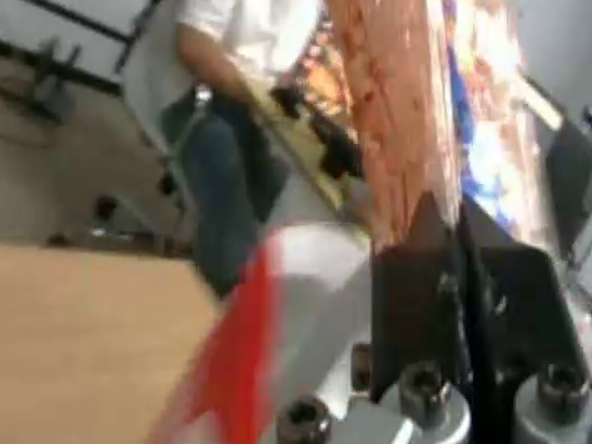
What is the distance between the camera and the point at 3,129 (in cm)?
256.4

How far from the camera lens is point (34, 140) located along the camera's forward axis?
2.640 meters

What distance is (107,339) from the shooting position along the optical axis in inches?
27.21

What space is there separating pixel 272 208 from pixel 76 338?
3.969 ft

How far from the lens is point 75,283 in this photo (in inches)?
28.72

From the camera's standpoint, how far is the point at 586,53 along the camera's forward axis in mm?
5276

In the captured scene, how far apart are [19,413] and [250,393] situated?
1.330 feet

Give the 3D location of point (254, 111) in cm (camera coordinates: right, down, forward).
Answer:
(-10.4, -22.7, 171.8)

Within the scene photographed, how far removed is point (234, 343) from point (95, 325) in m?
0.477

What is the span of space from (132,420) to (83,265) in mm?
190

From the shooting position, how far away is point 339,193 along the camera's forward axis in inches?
57.11

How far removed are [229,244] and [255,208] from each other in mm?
116

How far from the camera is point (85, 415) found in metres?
0.600

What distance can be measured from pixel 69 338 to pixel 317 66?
0.863 metres

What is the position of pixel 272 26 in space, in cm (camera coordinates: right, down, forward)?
(-6.8, -48.4, 205.6)

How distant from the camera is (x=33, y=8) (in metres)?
2.852

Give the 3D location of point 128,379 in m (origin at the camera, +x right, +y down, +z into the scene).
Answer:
(-0.170, 0.123, 0.665)

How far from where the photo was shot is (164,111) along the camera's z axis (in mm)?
2000
